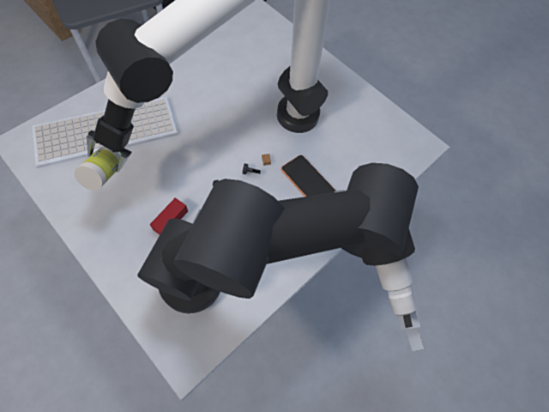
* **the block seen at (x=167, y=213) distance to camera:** 877mm
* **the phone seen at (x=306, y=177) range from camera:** 975mm
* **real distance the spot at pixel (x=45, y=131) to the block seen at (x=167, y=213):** 416mm
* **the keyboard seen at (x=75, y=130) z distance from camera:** 983mm
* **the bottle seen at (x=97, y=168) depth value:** 722mm
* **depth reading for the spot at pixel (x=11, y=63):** 2032mm
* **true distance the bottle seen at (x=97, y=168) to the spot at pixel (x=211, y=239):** 418mm
